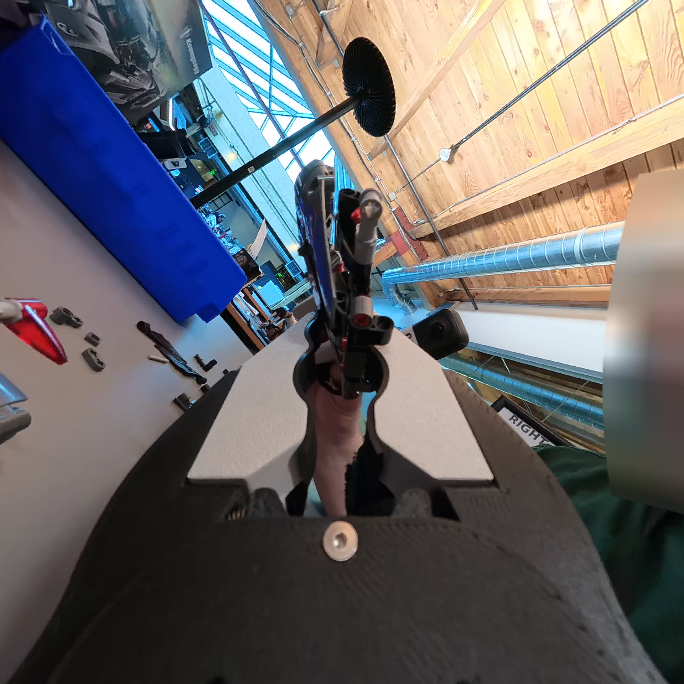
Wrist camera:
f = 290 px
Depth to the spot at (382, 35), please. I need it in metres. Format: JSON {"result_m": 3.04}
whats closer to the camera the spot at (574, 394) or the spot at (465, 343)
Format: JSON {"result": "spot at (465, 343)"}
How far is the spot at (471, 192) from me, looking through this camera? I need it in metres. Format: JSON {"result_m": 3.36}
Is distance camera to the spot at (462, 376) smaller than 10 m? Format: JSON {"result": true}
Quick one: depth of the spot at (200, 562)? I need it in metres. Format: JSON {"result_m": 0.05}
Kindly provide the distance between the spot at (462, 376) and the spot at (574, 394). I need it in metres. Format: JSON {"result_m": 1.64}
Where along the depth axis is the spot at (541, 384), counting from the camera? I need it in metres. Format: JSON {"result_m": 3.09}
